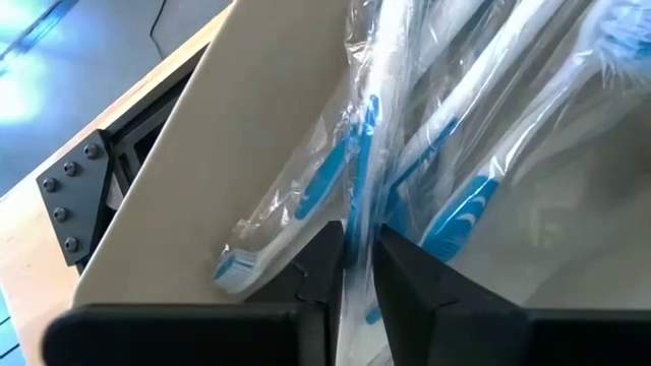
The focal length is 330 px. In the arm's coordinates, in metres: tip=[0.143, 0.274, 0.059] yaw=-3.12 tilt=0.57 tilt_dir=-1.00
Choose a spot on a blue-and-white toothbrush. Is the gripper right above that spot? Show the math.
Blue-and-white toothbrush: pixel (613, 42)
Going straight down, the gripper lands at: (357, 243)
Gap right in the picture ≈ 0.083 m
Gap up in the picture ≈ 0.065 m
Picture right, in the arm's axes = (cos(yaw), sin(yaw)) = (cos(-3.12), sin(-3.12)) = (-1.000, -0.022)
Picture up, in the arm's axes = (-sin(yaw), cos(yaw)) = (0.022, -1.000)
Move = gap right × picture right + gap up × picture up = 0.083 × (-1.000, -0.022) + 0.065 × (0.022, -1.000) = (-0.082, -0.067) m
New position = tip + move = (0.143, 0.274) + (-0.082, -0.067) = (0.061, 0.207) m
Length of the move = √((-0.082)² + (-0.067)²) = 0.106 m
Lined up (within 0.02 m)? 0.106 ≥ 0.02, so no
